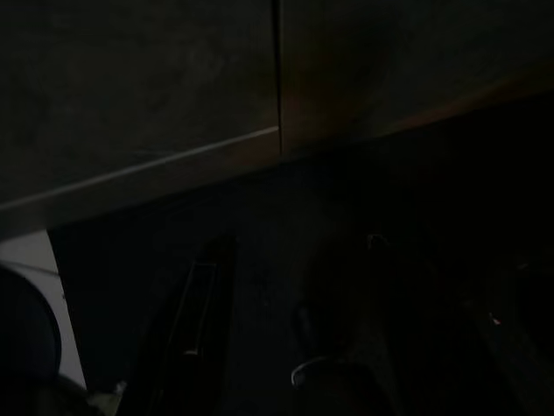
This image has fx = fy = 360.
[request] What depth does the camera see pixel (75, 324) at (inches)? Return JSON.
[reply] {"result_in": 25.5}
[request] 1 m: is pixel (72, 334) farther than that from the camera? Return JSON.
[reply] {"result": false}
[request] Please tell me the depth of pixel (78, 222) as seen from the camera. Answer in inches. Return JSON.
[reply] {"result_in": 25.5}
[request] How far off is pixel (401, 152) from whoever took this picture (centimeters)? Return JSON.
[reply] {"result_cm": 62.7}
